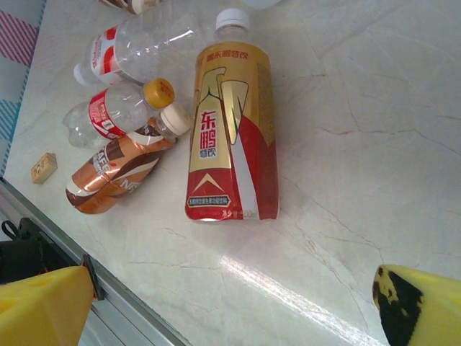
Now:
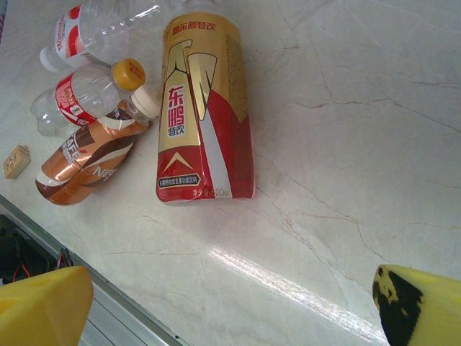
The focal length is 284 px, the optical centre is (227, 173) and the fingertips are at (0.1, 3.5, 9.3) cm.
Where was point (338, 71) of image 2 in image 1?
[364, 100]
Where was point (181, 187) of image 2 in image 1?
[210, 206]
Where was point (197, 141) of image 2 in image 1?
[227, 164]
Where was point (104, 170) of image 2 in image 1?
[131, 183]
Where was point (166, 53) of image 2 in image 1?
[200, 78]
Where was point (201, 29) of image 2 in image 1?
[234, 58]
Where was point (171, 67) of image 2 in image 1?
[204, 92]
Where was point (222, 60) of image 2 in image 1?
[253, 87]
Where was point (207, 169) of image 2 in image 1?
[236, 191]
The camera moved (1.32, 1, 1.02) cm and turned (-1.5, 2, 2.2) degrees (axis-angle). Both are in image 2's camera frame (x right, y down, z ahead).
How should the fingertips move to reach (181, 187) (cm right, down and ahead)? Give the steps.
Same point in image 1: (210, 206)
Lens distortion: small
Without the rotation = (210, 206) rotated by (1.5, -2, -2.2) degrees = (201, 199)
Shift in x = 201 - 181 = 20 px
Pixels from centre = 201 - 227 = -26 px
Depth = (focal length * move right - pixels from centre * move ahead) / shift = (284 * 1.32 - (-26) * 1.02) / 20 = (374.88 - (-26.52)) / 20 = 401.4 / 20 = 20.1 cm
Right of the camera = (x - centre x) * depth / focal length = (181 - 227) * 20.1 / 284 = -3.3 cm
Down from the camera = (y - centre y) * depth / focal length = (187 - 173) * 20.1 / 284 = 1.0 cm
From the fingertips = (right, down, depth) - fingertips = (-3.3, 1.0, 20.1) - (0.1, 3.5, 9.3) = (-3.4, -2.5, 10.8) cm
Between the fingers? no
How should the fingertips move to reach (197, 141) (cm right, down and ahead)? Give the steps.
Same point in image 1: (227, 164)
Lens distortion: small
Without the rotation = (227, 164) rotated by (1.5, -2, -2.2) degrees = (217, 157)
Shift in x = 217 - 197 = 20 px
Pixels from centre = 217 - 227 = -10 px
Depth = (focal length * move right - pixels from centre * move ahead) / shift = (284 * 1.32 - (-10) * 1.02) / 20 = (374.88 - (-10.2)) / 20 = 385.08 / 20 = 19.3 cm
Right of the camera = (x - centre x) * depth / focal length = (197 - 227) * 19.3 / 284 = -2.0 cm
Down from the camera = (y - centre y) * depth / focal length = (141 - 173) * 19.3 / 284 = -2.2 cm
From the fingertips = (right, down, depth) - fingertips = (-2.0, -2.2, 19.3) - (0.1, 3.5, 9.3) = (-2.1, -5.7, 10.0) cm
Between the fingers? no
